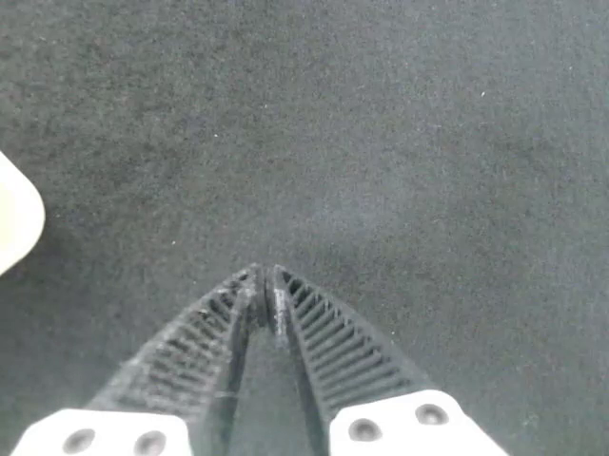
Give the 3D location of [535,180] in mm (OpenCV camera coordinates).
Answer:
(100, -17, 184)

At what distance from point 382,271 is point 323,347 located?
79 millimetres

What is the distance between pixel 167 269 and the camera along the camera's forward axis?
15.5cm

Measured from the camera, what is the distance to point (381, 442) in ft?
0.241

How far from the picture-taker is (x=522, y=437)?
0.544 feet

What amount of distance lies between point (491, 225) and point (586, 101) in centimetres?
7.7

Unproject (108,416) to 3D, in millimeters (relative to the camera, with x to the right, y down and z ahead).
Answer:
(-31, 32, 71)

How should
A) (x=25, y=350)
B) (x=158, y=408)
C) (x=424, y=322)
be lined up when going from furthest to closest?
(x=424, y=322)
(x=25, y=350)
(x=158, y=408)

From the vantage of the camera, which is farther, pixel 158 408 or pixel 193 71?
pixel 193 71

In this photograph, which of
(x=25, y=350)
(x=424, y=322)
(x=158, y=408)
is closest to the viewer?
(x=158, y=408)

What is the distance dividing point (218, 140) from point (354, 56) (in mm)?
67

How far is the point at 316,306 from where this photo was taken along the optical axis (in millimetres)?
107

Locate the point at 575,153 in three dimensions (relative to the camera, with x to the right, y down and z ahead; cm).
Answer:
(12.0, -3.0, 18.9)

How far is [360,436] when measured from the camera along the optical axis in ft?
0.241

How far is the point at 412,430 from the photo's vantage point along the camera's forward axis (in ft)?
0.235

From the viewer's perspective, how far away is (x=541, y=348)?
6.79 inches

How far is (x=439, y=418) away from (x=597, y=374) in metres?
0.142

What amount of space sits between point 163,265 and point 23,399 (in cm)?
6.1

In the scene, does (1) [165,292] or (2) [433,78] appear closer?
(1) [165,292]

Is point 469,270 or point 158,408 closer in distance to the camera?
point 158,408

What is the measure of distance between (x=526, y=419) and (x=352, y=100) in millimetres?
143

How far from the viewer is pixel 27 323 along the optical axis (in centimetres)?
14.6

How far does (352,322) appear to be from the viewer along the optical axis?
0.324ft
